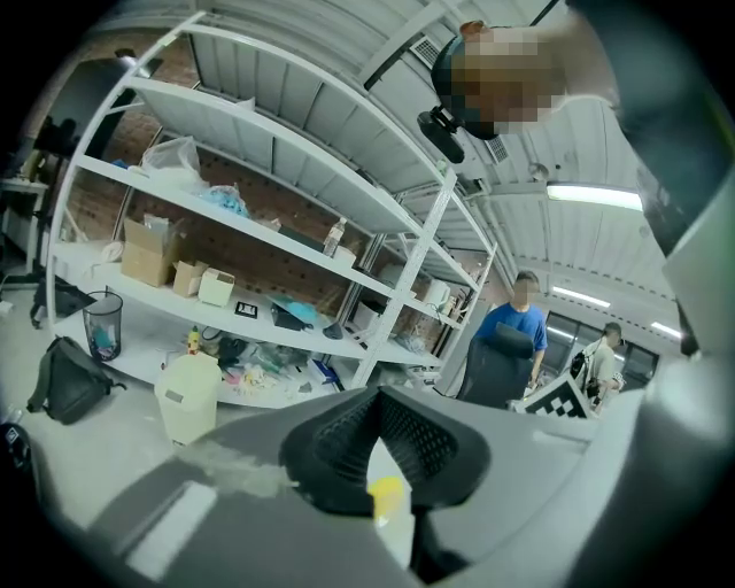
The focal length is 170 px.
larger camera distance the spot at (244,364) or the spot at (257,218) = spot at (257,218)
